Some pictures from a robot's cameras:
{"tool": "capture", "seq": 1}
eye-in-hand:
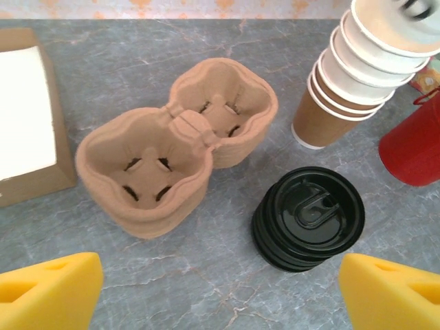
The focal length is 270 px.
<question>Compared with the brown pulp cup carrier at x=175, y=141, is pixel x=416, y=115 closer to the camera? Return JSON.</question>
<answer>{"value": false}</answer>
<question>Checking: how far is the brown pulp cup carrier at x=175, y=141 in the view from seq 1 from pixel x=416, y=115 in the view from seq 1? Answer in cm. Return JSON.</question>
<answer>{"value_cm": 30.8}</answer>
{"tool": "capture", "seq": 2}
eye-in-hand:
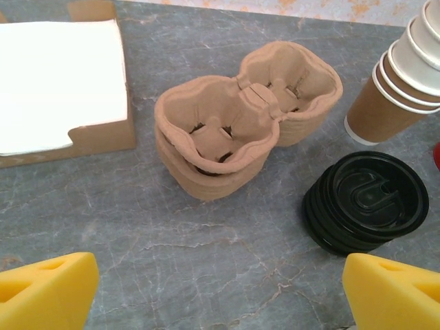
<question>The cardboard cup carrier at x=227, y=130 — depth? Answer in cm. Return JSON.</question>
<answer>{"value_cm": 29.2}</answer>
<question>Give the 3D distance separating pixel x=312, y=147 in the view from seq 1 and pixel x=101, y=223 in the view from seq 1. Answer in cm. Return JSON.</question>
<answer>{"value_cm": 29.1}</answer>
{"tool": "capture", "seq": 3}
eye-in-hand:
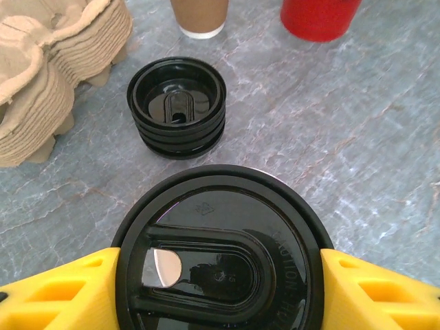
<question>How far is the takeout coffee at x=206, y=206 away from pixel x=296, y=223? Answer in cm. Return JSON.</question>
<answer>{"value_cm": 3.3}</answer>
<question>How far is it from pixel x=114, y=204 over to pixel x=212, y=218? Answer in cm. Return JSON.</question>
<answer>{"value_cm": 19.6}</answer>
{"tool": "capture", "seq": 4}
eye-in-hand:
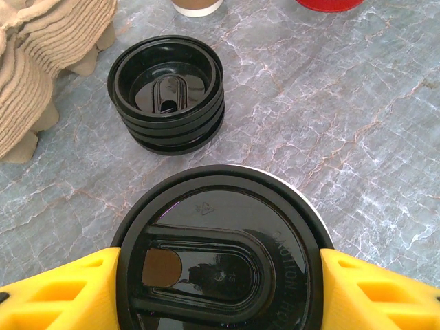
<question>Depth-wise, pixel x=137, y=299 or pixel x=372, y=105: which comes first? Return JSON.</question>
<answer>{"value": "pixel x=137, y=299"}</answer>
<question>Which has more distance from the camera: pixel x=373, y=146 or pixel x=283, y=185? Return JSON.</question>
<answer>{"value": "pixel x=373, y=146"}</answer>
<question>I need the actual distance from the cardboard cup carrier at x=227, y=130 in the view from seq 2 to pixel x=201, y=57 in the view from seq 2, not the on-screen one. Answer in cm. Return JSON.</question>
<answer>{"value_cm": 19.0}</answer>
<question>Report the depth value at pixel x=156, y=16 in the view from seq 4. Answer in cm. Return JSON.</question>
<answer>{"value_cm": 31.1}</answer>
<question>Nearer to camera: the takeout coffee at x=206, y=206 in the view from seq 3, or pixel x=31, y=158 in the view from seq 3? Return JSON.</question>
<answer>{"value": "takeout coffee at x=206, y=206 in the view from seq 3"}</answer>
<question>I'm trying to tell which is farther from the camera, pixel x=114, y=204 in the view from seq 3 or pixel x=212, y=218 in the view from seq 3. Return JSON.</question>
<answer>{"value": "pixel x=114, y=204 in the view from seq 3"}</answer>
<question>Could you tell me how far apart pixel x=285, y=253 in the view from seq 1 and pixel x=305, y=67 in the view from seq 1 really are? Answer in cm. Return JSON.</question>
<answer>{"value_cm": 33.4}</answer>
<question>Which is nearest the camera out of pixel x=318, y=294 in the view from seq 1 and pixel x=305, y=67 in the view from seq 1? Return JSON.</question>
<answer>{"value": "pixel x=318, y=294 in the view from seq 1"}</answer>
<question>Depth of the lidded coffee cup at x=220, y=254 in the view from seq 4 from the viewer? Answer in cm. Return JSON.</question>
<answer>{"value_cm": 9.5}</answer>
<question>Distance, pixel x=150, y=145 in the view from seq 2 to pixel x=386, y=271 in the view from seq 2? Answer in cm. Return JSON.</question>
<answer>{"value_cm": 30.1}</answer>
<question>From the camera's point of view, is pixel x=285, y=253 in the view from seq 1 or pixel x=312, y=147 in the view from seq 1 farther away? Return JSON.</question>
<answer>{"value": "pixel x=312, y=147 in the view from seq 1"}</answer>
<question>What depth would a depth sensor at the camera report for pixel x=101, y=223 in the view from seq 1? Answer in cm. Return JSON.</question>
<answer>{"value_cm": 30.4}</answer>
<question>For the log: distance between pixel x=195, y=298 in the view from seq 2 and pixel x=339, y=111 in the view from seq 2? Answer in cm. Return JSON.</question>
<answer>{"value_cm": 32.7}</answer>
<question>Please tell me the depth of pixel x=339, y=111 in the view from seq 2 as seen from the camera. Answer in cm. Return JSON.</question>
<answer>{"value_cm": 40.5}</answer>
